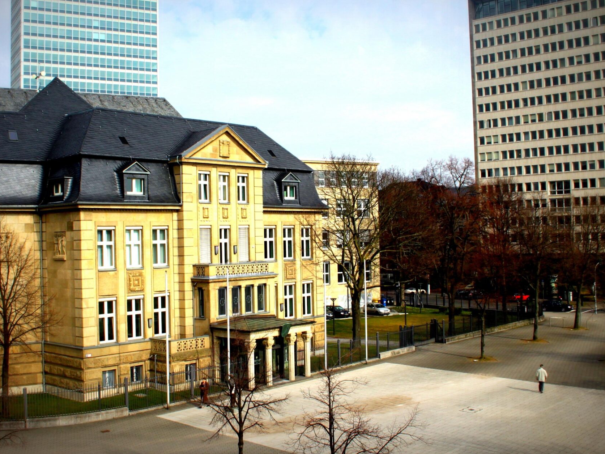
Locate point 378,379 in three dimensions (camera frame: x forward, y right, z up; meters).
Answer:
(34.18, 4.17, -8.36)

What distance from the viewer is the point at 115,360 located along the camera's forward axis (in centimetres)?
3177

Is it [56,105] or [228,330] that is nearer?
[228,330]

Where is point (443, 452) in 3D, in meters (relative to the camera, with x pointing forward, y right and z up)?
(22.30, 5.03, -8.01)

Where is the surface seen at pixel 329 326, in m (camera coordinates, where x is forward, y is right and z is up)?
(55.91, 2.45, -8.93)

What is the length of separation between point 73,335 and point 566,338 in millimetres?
34893

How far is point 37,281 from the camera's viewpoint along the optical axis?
108 feet

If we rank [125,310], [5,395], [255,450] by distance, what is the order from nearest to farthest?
1. [255,450]
2. [5,395]
3. [125,310]

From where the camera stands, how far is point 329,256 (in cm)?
4692

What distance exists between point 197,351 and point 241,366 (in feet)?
16.4

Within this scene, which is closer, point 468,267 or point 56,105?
point 56,105

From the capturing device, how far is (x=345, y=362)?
3809cm

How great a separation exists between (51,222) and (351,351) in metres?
17.2

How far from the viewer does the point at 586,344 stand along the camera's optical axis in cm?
4375

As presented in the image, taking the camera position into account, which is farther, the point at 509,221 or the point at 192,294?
the point at 509,221

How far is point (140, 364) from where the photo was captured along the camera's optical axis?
32.8 metres

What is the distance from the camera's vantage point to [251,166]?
123ft

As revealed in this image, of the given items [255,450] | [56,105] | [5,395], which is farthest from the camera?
[56,105]

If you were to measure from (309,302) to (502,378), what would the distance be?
49.4 feet

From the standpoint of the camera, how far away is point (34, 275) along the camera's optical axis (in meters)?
32.8

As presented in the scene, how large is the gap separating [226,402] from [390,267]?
52455 millimetres

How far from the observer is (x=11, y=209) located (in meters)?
32.5

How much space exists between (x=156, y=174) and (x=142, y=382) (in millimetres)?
11269
